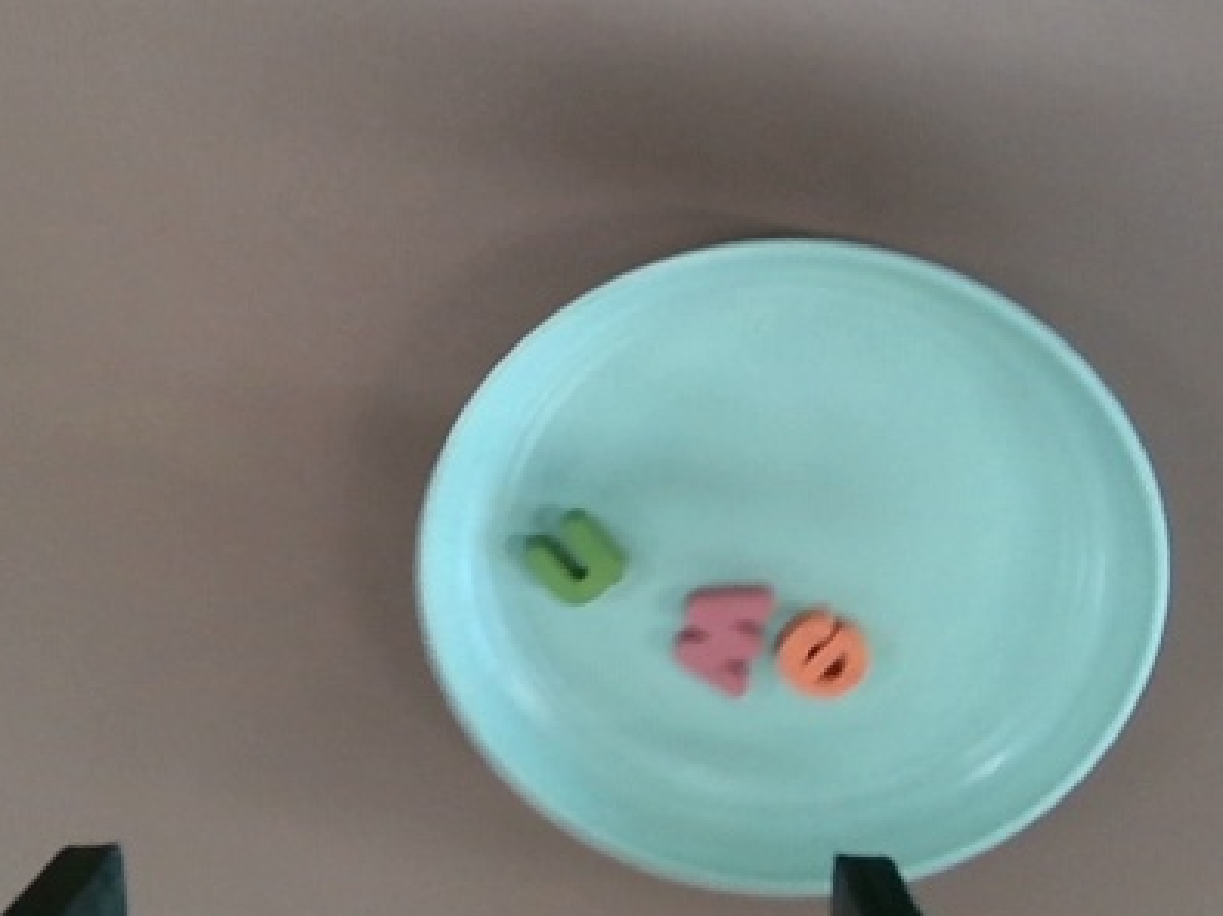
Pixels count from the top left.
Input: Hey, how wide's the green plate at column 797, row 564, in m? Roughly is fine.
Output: Maybe 0.20 m.
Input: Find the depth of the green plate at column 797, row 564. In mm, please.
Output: Roughly 343 mm from the viewpoint.
